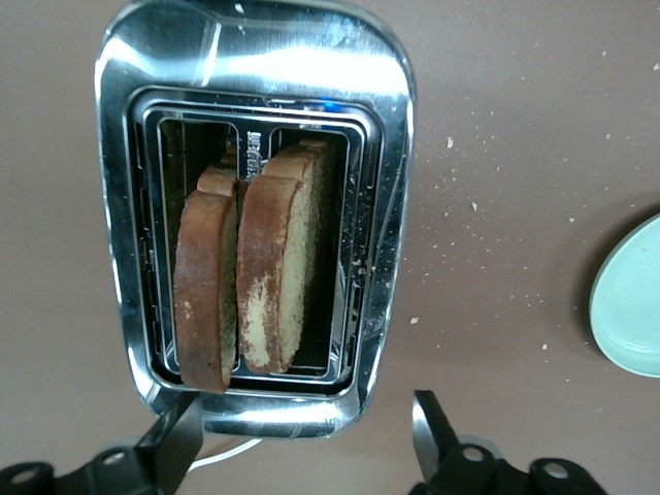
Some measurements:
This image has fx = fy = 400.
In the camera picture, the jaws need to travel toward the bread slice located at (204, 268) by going up.
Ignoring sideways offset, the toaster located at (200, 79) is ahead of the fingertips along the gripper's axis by 2.2cm.
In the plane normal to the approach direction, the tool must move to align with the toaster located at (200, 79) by 4.8cm left and 13.6cm up.
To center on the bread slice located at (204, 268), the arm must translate left.
